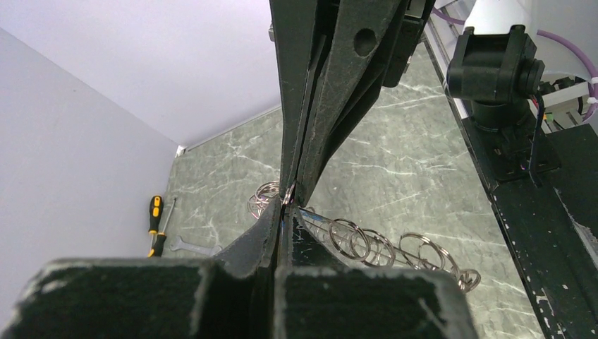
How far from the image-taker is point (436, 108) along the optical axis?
19.50 inches

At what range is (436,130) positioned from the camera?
47.7 centimetres

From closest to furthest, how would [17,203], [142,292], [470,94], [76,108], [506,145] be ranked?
[142,292]
[470,94]
[506,145]
[17,203]
[76,108]

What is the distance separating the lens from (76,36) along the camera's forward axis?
61.8 centimetres

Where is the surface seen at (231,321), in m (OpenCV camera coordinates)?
(-0.010, 0.023, 0.047)

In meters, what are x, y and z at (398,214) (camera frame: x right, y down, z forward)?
(0.146, 0.063, 0.445)

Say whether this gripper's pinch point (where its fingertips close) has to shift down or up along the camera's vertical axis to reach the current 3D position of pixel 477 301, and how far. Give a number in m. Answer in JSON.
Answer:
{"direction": "down", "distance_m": 0.131}

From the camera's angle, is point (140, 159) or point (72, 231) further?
point (140, 159)

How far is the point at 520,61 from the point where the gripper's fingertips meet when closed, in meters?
0.311

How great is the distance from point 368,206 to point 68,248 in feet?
1.896

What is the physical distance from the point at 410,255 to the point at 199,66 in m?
0.581

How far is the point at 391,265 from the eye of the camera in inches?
16.14

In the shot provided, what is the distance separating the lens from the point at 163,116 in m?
0.813

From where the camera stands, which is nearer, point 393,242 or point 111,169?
point 393,242

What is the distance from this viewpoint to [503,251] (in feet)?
1.164

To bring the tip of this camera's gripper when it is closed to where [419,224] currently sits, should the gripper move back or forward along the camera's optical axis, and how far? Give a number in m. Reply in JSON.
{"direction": "forward", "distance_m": 0.273}

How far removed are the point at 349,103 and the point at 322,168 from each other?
0.034 m

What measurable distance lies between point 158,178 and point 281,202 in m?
0.774

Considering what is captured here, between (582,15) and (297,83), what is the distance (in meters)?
0.548

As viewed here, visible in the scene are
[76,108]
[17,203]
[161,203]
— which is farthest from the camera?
[161,203]

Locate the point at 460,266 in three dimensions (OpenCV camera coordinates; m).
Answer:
(0.199, 0.117, 0.372)

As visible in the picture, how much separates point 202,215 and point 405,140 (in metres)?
0.460

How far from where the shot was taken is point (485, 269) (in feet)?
1.169

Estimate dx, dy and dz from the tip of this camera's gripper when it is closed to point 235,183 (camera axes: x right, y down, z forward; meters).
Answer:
(-0.132, 0.009, 0.526)

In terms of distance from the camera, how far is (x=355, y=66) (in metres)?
0.113

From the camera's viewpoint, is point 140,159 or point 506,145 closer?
point 506,145

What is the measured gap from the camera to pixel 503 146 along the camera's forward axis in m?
0.399
